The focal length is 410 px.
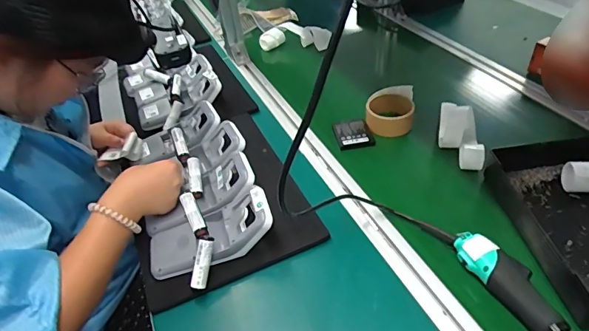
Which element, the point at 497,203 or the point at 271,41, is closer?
the point at 497,203

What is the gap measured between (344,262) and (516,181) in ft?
0.973

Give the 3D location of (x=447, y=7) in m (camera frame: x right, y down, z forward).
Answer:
(0.413, -0.429, 1.121)

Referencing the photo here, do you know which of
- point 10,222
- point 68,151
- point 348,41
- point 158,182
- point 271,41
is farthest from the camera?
point 348,41

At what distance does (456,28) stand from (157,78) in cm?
81.7

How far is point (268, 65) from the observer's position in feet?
3.450

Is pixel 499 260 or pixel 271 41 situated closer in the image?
pixel 499 260

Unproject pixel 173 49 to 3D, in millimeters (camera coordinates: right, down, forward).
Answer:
(-165, -159, 566)

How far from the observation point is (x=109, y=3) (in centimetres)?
48.0

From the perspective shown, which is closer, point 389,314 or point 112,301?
point 389,314

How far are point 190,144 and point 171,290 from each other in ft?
0.848

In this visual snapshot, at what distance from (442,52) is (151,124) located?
778 mm

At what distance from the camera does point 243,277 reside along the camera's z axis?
1.782 ft

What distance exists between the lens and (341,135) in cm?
74.5

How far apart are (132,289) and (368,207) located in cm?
42.3

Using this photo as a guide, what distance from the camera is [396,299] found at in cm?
49.9

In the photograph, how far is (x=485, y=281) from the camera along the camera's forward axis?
485 millimetres

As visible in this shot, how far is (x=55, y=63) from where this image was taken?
0.472 meters

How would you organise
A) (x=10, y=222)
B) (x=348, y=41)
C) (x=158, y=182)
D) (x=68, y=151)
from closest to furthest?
(x=10, y=222) → (x=158, y=182) → (x=68, y=151) → (x=348, y=41)

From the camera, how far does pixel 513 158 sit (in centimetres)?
61.3

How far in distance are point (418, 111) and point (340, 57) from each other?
52.9 centimetres

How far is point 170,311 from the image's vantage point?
517 mm

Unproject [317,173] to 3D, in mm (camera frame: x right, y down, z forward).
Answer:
(41, 14, 724)
